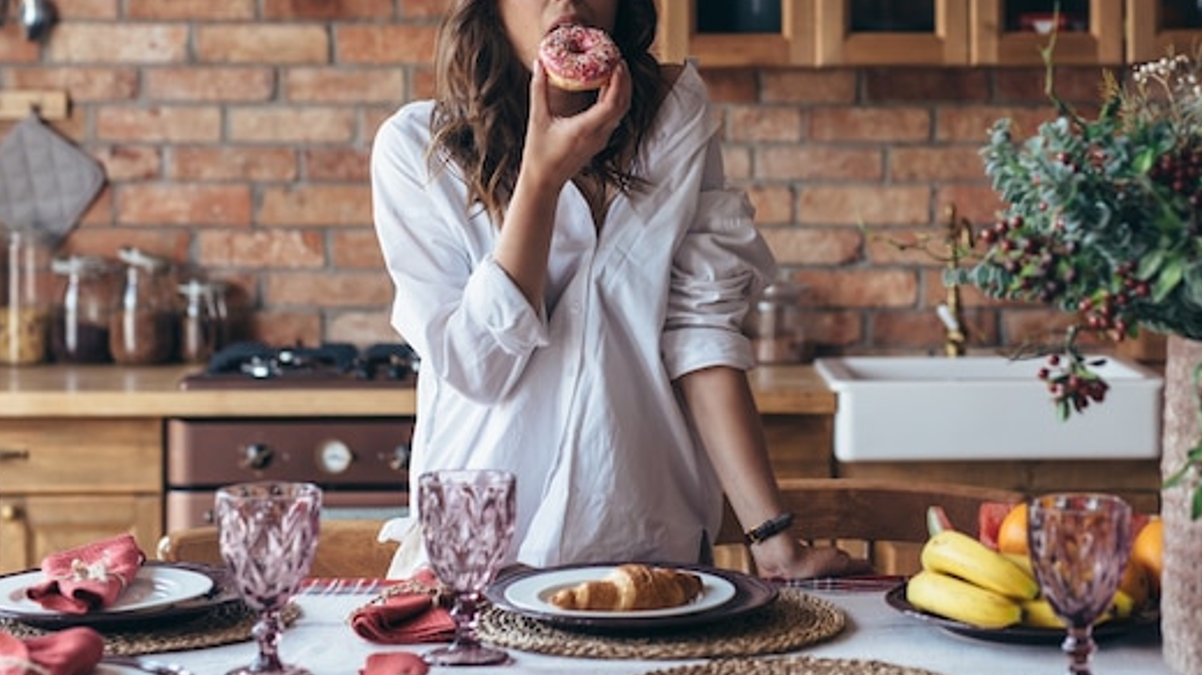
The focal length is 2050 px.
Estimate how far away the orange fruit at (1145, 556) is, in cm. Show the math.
Edges: (1158, 515), (1154, 587)
Actual size ≈ 5.8 cm
Size in the image = sqrt((1158 - 1154)^2 + (587 - 515)^2) = 72 px
Depth = focal length * actual size / size in the image = 2050 * 5.8 / 72 = 165.1 cm
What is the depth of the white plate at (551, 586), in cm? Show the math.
Edges: (489, 598), (737, 588)
Actual size ≈ 20.6 cm
Size in the image = sqrt((737 - 489)^2 + (598 - 588)^2) = 248 px
Depth = focal length * actual size / size in the image = 2050 * 20.6 / 248 = 170.3 cm
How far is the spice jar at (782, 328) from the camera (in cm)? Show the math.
Edges: (775, 282), (782, 364)
Actual size ≈ 15.2 cm
Size in the image = sqrt((782 - 775)^2 + (364 - 282)^2) = 82 px
Depth = focal length * actual size / size in the image = 2050 * 15.2 / 82 = 380.0 cm
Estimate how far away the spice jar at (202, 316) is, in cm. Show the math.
Edges: (201, 278), (205, 363)
Actual size ≈ 15.8 cm
Size in the image = sqrt((205 - 201)^2 + (363 - 278)^2) = 85 px
Depth = focal length * actual size / size in the image = 2050 * 15.8 / 85 = 381.1 cm
